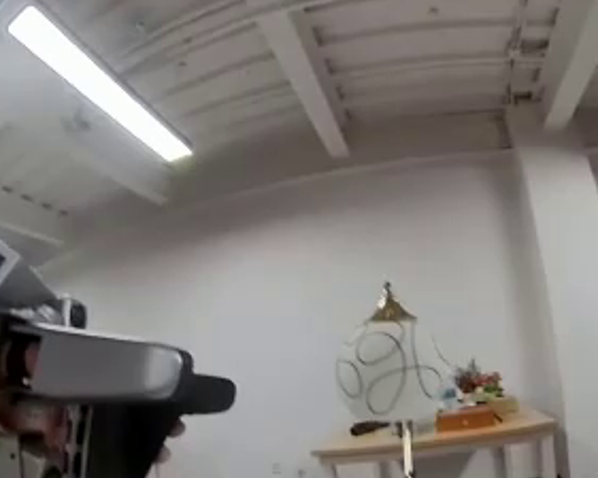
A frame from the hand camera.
(1) Depth reading at the surface at x=316, y=258?
Solution: 2.60 metres
(2) Using depth, how far is the surface at x=450, y=100 from the surface at x=316, y=258?
Solution: 1.66 metres
(3) Checking: how far is the surface at x=450, y=100 from my camera right now?
Solution: 2.42 metres
